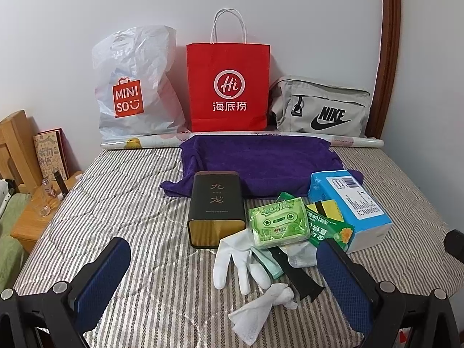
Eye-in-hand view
If the camera's far clipping plane were pulled steadily inward, which of the white glove or the grey pouch would get clipped first? Return JSON. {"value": "the grey pouch"}
Trimming one side off the image so that the grey pouch stays in, which side goes, the left or right? Return JSON. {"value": "left"}
With the camera held level facing north, which way from centre lies the green snack sachet located at <327, 227>, west or east? Return JSON. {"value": "east"}
In which direction, rightward or leftward from the camera, would a sideways sweep of the green tissue pack bring it into contact with the blue-wrapped tissue brick located at <350, 206>? Return JSON. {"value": "rightward"}
A cursor meant for the blue-wrapped tissue brick located at <350, 206> was placed on the green tissue pack by mistake. Which direction, as seen in this photo, corrects it: left or right? Return JSON. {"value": "right"}
